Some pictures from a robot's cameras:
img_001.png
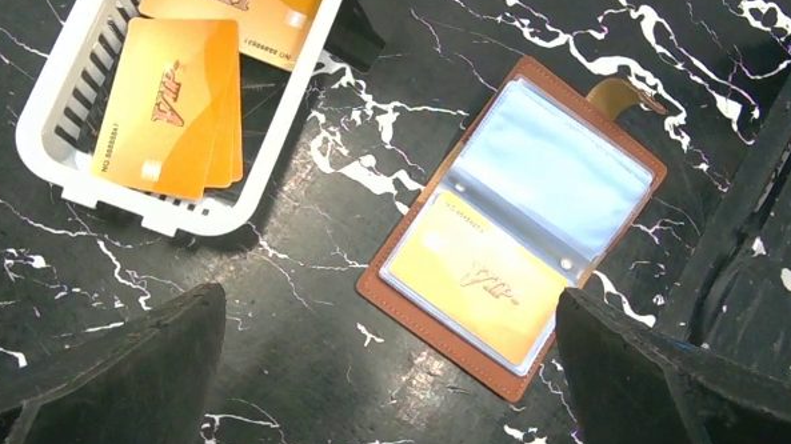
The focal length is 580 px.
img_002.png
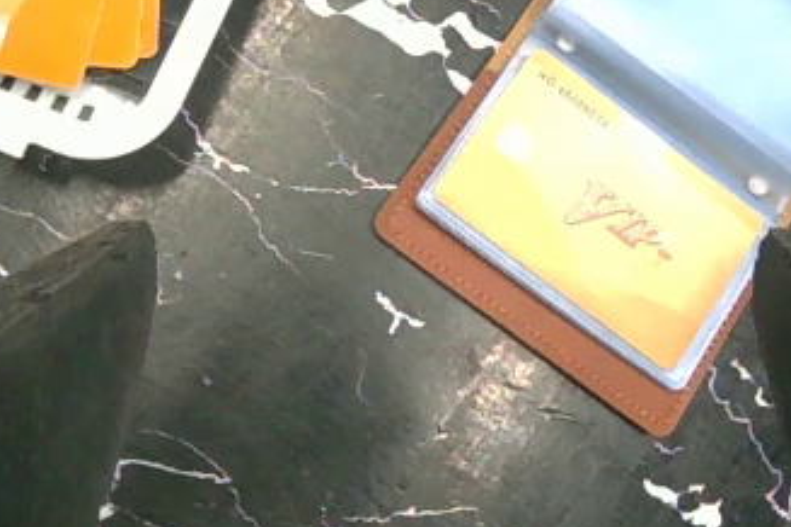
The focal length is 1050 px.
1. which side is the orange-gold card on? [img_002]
right
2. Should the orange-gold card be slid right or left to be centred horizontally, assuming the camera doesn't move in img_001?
right
